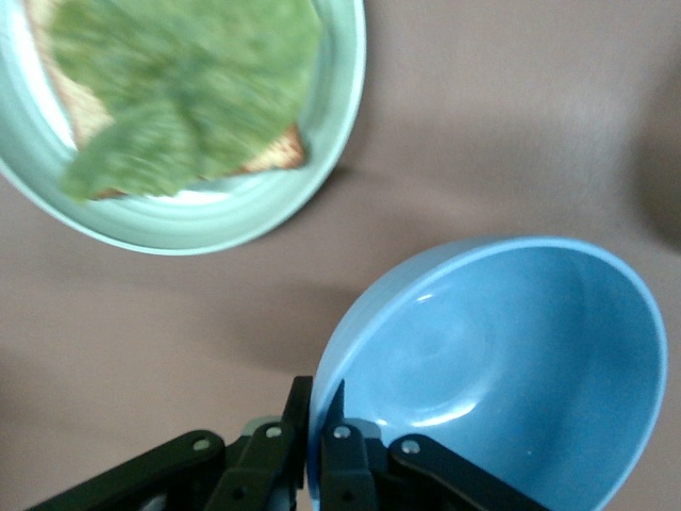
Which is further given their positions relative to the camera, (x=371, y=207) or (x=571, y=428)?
(x=371, y=207)

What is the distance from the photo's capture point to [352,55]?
0.609 ft

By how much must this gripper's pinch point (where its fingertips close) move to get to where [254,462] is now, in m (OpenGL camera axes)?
(-0.011, 0.014, 0.066)

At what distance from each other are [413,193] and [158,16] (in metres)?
0.147

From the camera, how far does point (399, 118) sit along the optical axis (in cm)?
21.5

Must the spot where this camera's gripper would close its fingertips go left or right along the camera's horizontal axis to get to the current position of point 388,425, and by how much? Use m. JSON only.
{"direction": "right", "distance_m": 0.030}

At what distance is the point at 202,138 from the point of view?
0.190m

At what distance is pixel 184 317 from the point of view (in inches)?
10.33

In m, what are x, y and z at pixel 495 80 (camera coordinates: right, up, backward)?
(0.076, 0.090, -0.206)

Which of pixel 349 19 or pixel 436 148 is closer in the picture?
pixel 349 19

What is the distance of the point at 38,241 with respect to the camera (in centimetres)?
24.9

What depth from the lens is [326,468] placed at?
3.64 inches

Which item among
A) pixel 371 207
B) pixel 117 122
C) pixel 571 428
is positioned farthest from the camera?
pixel 371 207

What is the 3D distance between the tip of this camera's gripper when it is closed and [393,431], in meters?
0.038

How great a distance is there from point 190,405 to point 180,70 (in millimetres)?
215

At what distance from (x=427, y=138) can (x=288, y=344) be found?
0.492 feet

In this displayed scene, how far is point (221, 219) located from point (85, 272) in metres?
0.103

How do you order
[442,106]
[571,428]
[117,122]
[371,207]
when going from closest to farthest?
[571,428] < [117,122] < [442,106] < [371,207]

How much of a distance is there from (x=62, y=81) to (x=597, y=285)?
244mm

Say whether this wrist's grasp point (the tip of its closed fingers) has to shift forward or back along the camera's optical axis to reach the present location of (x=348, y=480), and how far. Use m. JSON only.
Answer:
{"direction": "back", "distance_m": 0.074}

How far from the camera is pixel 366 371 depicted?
0.554 ft

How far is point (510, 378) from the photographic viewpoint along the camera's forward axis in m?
0.177

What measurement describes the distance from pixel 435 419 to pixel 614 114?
177 millimetres

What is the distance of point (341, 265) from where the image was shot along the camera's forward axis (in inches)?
9.63

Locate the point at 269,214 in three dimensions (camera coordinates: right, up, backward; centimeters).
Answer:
(-3.8, 2.3, -21.2)

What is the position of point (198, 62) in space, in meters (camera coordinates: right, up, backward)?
(-0.065, 0.088, -0.182)

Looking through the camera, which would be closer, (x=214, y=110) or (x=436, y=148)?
(x=214, y=110)
